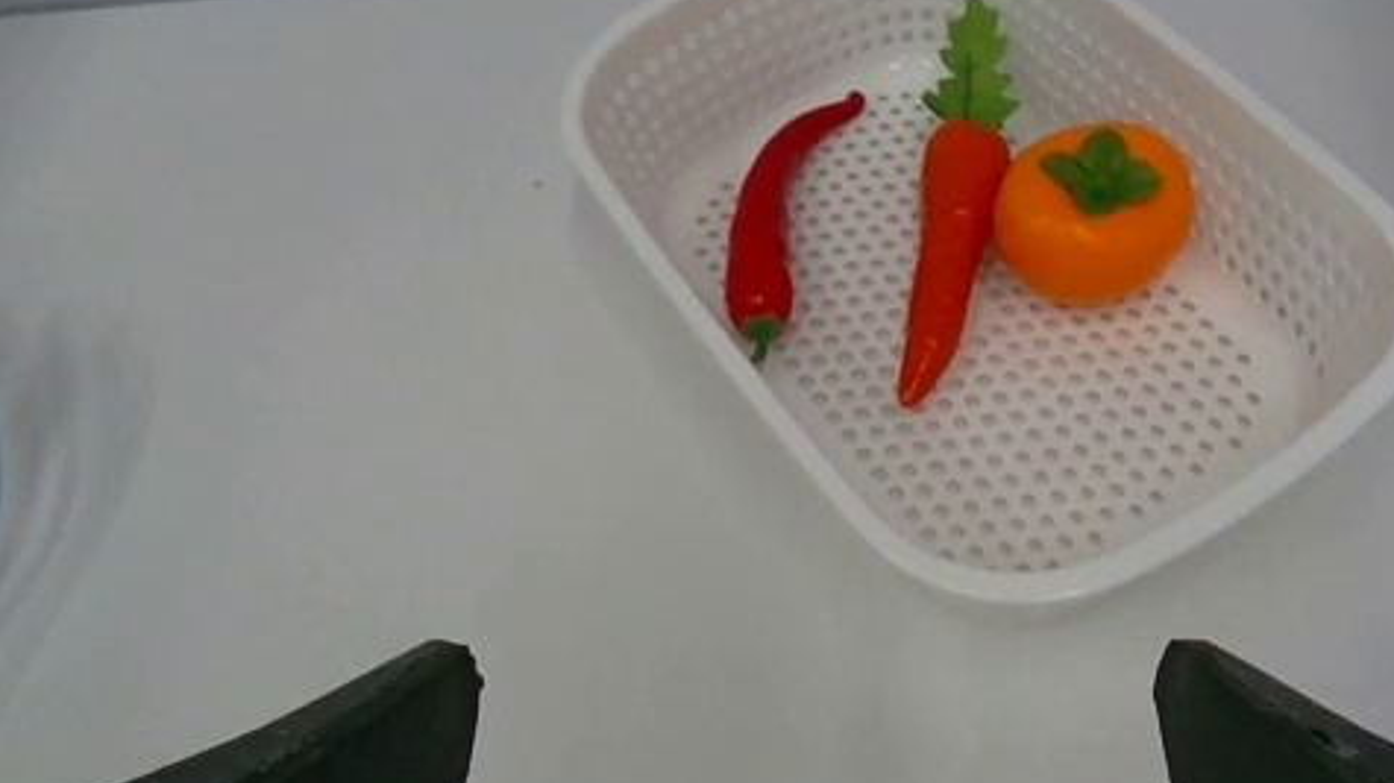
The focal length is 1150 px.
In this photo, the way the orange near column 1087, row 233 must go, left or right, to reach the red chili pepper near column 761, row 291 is left.
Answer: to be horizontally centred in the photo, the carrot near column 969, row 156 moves left.
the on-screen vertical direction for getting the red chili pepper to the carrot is up
